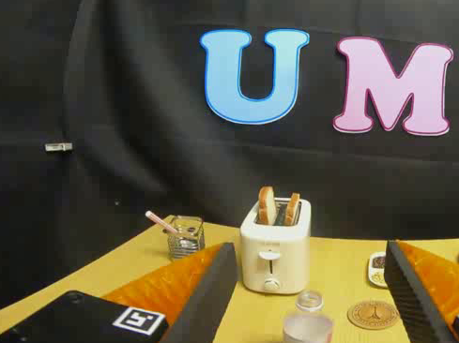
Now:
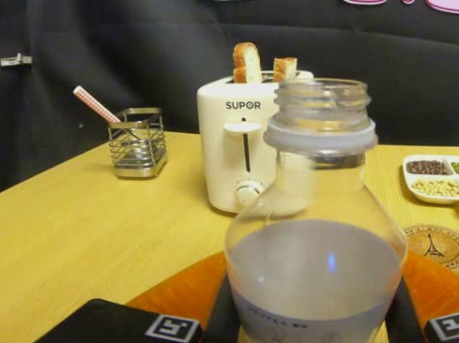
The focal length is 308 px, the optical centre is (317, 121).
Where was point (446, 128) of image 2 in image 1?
[413, 223]
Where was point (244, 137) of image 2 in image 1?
[270, 260]
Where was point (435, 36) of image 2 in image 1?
[409, 154]
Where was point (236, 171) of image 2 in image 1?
[263, 273]
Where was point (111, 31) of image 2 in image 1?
[146, 134]
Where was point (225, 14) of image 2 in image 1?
[242, 134]
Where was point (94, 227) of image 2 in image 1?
hidden
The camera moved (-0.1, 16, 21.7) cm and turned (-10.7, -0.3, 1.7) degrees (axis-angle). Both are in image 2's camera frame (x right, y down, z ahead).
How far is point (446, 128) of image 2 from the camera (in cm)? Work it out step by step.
Match in image 1: (413, 223)
Lens distortion: too large to triangulate
Depth ≈ 67.8 cm
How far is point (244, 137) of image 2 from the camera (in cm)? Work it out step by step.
Match in image 1: (270, 260)
Lens distortion: too large to triangulate
Depth ≈ 28.1 cm
